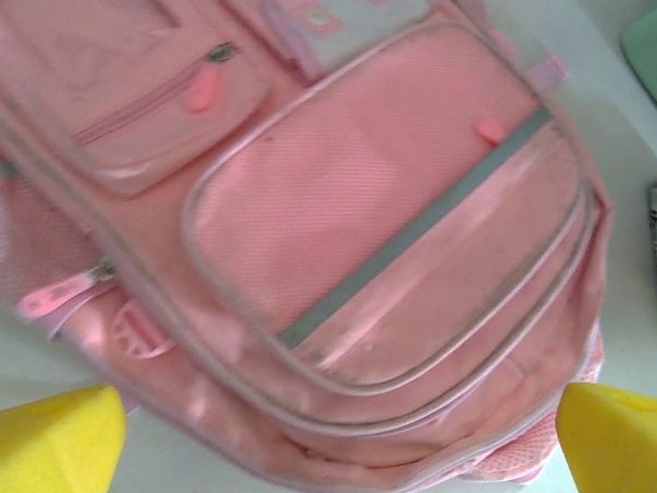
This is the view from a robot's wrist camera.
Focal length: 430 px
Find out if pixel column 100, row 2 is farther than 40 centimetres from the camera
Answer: no
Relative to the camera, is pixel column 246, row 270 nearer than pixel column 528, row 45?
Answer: yes
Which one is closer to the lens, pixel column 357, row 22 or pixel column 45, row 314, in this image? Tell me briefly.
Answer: The nearer one is pixel column 45, row 314.
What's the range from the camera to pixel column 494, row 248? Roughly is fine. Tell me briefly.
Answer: 22 centimetres.
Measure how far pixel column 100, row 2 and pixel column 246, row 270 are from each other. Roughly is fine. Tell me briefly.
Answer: I'd say 17 centimetres.
